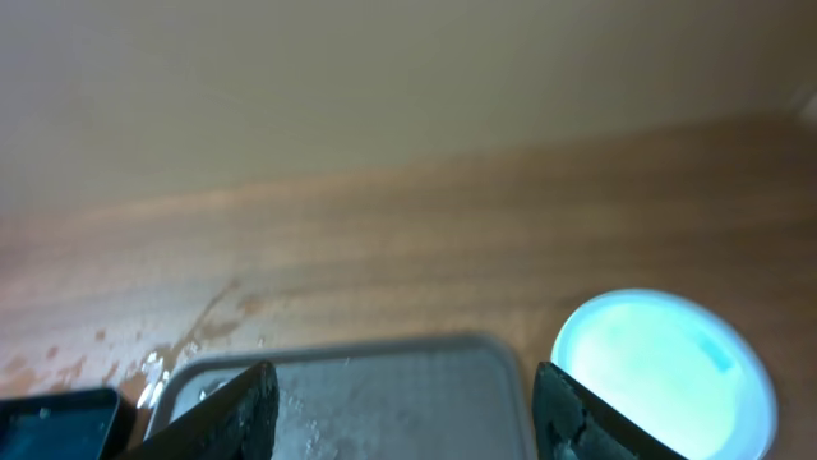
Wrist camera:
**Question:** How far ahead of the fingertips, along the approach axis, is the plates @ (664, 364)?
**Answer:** About 25.7 centimetres.

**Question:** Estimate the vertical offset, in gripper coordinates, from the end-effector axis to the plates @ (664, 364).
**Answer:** Down: 23.2 centimetres.

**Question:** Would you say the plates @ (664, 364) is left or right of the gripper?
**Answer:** Right.

